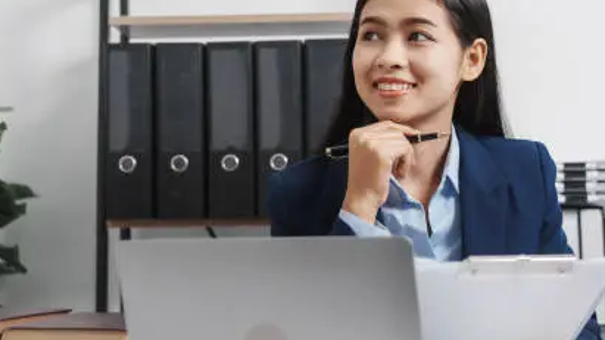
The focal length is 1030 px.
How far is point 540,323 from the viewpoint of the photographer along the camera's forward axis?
907 millimetres

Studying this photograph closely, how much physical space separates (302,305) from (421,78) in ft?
1.78

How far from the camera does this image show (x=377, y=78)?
1.27 metres

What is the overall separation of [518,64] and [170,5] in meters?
0.91

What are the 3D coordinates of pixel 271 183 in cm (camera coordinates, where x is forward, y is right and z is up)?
(149, -4, -2)

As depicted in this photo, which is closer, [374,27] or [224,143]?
[374,27]

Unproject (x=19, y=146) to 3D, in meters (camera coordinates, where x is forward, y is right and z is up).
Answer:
(2.65, -0.73, 0.06)

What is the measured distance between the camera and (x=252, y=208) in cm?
228

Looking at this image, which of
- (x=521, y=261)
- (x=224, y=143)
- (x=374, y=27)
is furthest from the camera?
(x=224, y=143)

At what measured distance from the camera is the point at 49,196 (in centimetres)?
265

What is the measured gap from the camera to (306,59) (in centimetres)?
228

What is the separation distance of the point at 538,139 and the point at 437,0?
4.53 ft

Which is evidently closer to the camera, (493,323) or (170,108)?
(493,323)

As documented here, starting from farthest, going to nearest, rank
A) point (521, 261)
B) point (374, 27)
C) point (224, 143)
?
point (224, 143) → point (374, 27) → point (521, 261)

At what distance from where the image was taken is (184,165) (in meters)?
2.28

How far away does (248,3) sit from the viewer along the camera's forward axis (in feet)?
8.71

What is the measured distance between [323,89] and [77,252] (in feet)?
2.71

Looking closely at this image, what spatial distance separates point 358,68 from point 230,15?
125cm

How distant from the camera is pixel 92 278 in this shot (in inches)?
104

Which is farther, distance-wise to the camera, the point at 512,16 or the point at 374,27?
the point at 512,16

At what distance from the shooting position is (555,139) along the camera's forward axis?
8.63 feet

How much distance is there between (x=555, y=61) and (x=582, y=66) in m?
0.07

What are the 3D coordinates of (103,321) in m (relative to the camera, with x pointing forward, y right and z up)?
(1.19, -0.23, -0.18)
